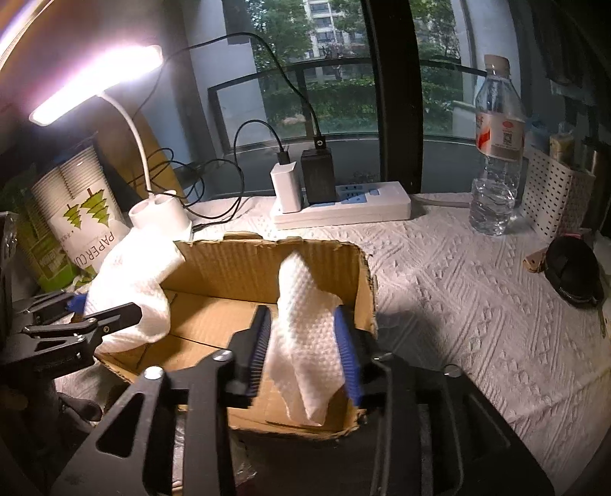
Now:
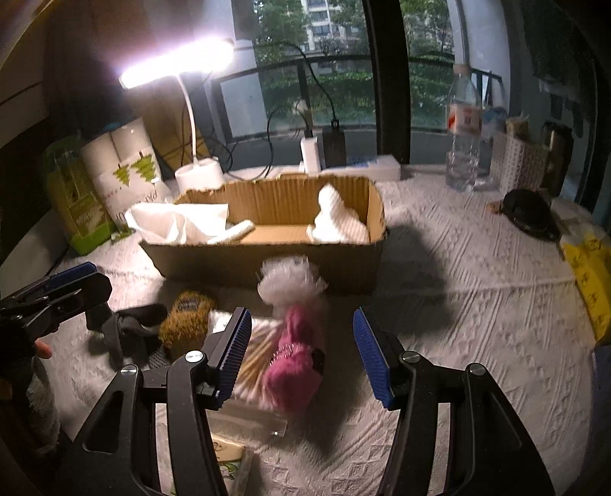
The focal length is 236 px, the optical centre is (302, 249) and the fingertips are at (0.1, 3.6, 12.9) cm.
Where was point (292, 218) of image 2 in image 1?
[249, 294]
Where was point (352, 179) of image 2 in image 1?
[332, 248]
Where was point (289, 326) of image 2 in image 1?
out of view
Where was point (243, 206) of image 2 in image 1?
[186, 272]
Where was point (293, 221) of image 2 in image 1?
[251, 299]
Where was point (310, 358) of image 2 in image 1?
out of view
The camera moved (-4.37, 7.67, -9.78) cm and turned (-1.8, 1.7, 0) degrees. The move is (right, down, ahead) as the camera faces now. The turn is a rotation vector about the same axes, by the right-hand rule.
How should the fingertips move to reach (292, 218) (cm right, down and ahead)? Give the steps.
Same point in image 1: (249, 294)
Lens distortion: small
With the camera's turn undone = (249, 294) rotated by (1.8, -1.7, 0) degrees = (242, 287)
Shift in y = 287 − 218 = 69 px
Pixels from centre = 287 − 249 = 38 px
Depth = (focal length × move down − pixels from centre × move ahead) / shift = (236 × 7.67 − 38 × (-9.78)) / 69 = (1810.12 − (-371.64)) / 69 = 2181.76 / 69 = 31.6 cm
Right of the camera = (x − centre x) × depth / focal length = (292 − 302) × 31.6 / 236 = -1.3 cm
Down from the camera = (y − centre y) × depth / focal length = (218 − 249) × 31.6 / 236 = -4.2 cm
Offset = (right, down, depth) − fingertips = (-1.3, -4.2, 31.6) − (0.1, 3.6, 12.9) = (-1.4, -7.8, 18.7) cm
Would closing now pinch that exact spot? no
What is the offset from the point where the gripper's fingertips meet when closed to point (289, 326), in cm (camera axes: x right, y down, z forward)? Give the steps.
Same point in image 1: out of view, so can't triangulate
Estimated depth ≈ 15.0 cm
Right of the camera ≈ -0.9 cm
Down from the camera ≈ 5.1 cm
Offset = (right, down, depth) − fingertips = (-0.9, 5.1, 15.0) − (0.1, 3.6, 12.9) = (-1.0, 1.5, 2.1) cm
Would closing now pinch that exact spot? no
